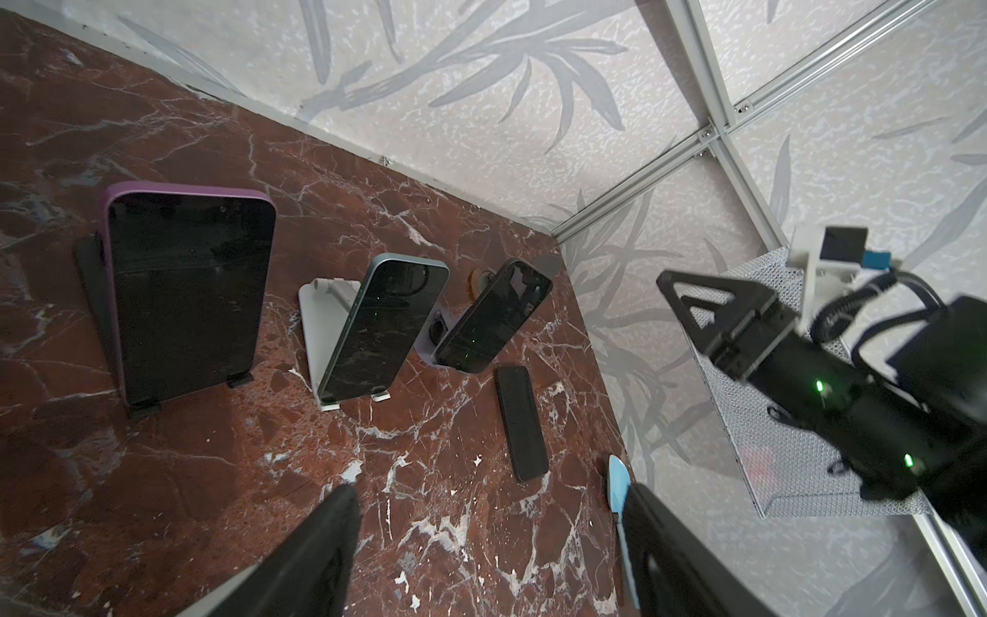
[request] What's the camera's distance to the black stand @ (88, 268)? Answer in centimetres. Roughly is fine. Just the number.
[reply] 24
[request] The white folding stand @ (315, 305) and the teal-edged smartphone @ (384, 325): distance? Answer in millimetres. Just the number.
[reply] 104
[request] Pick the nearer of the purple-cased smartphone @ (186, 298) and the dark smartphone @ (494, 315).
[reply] purple-cased smartphone
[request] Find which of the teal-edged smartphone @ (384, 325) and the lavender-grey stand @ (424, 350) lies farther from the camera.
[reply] lavender-grey stand
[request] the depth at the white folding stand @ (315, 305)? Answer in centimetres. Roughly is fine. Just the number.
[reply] 34
